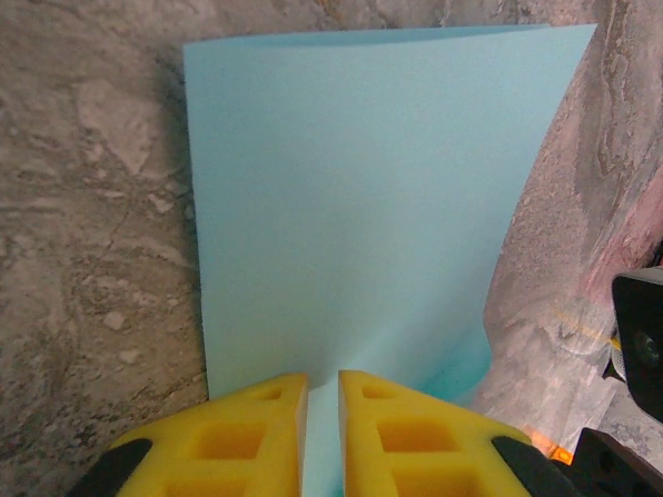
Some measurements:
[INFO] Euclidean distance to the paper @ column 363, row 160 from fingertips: 5.1 centimeters
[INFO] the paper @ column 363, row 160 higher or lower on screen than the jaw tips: higher
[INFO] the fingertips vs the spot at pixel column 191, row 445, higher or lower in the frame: higher
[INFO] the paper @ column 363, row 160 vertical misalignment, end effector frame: up by 5.0 centimeters
